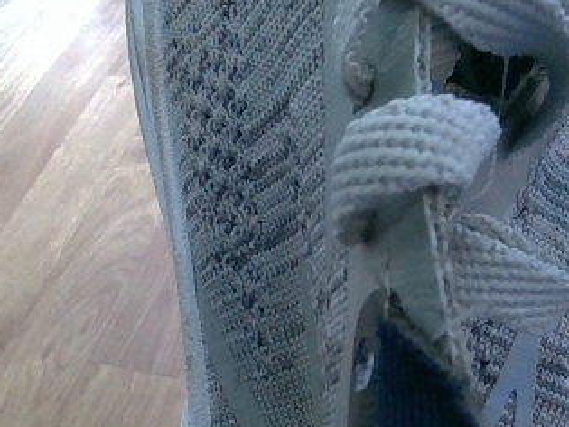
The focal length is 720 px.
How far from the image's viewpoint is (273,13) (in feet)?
0.36

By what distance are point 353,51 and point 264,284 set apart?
0.134 feet

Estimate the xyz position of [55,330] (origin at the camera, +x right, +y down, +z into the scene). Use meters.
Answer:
(-0.269, 0.136, 0.833)

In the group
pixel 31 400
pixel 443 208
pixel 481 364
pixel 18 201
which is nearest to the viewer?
pixel 443 208

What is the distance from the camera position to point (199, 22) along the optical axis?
116 millimetres

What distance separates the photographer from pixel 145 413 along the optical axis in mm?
734

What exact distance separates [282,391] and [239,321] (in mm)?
13

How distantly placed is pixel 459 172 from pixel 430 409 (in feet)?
0.07

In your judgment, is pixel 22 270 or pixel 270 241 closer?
pixel 270 241

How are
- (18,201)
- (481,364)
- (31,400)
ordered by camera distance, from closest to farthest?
1. (481,364)
2. (31,400)
3. (18,201)

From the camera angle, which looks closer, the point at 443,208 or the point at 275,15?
the point at 443,208

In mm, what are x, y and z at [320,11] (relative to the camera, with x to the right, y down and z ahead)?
(5, -28, 107)

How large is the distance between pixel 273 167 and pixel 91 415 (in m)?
0.70

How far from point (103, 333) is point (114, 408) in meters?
0.10

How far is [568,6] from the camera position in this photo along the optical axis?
2.89 inches

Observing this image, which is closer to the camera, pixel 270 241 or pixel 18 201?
pixel 270 241

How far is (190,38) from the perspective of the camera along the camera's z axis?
0.12 meters

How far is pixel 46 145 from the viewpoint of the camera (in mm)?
1087

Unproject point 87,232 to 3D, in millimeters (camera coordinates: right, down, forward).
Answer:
(-257, 26, 944)

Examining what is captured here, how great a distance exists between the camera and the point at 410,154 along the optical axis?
0.211ft

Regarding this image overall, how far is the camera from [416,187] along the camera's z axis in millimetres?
65

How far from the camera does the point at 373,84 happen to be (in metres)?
0.08
